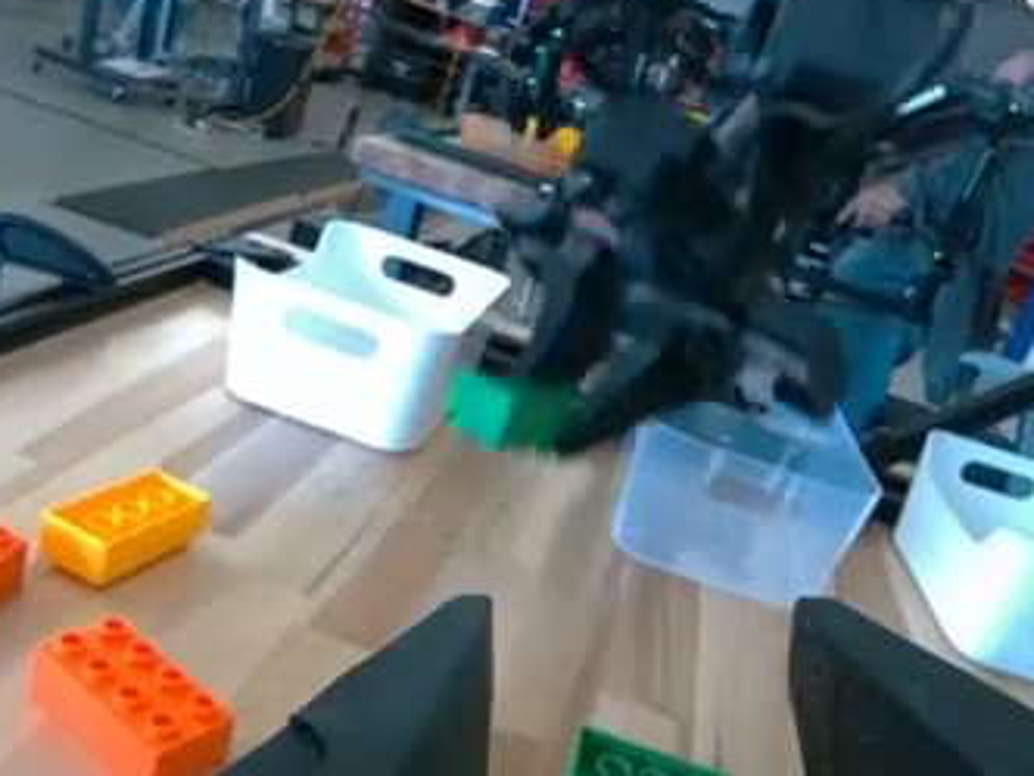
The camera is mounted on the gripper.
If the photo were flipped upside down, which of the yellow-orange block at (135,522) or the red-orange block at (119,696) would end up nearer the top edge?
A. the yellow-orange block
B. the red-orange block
B. the red-orange block
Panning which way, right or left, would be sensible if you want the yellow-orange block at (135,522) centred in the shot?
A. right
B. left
B. left
